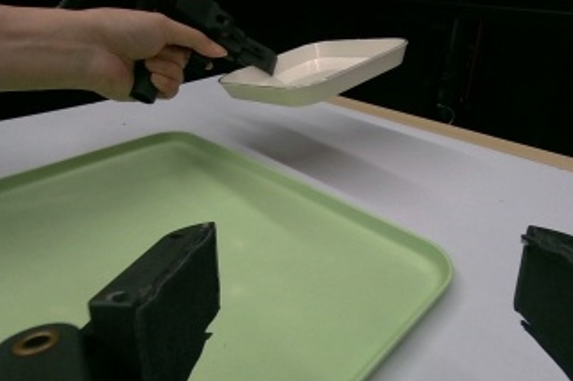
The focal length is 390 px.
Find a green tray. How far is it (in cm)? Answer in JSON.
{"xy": [333, 278], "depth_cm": 27.1}
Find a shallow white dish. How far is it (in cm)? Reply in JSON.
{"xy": [333, 59], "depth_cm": 45.2}
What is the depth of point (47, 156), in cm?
44.1
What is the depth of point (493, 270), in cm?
28.4
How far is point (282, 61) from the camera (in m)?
0.442
